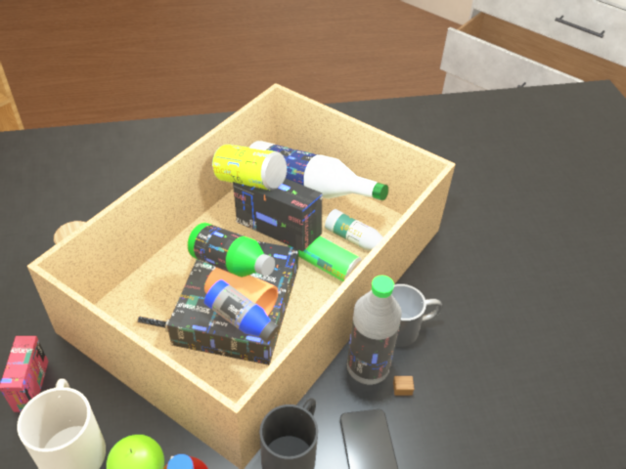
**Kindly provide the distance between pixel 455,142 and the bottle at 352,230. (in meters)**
0.41

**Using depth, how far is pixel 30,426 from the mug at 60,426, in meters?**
0.07

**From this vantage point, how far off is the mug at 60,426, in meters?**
0.97

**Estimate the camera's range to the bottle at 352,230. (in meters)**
1.23

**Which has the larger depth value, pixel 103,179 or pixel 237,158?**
pixel 103,179

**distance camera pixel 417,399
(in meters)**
1.04

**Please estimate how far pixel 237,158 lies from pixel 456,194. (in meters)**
0.49

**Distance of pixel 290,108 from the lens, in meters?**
1.33

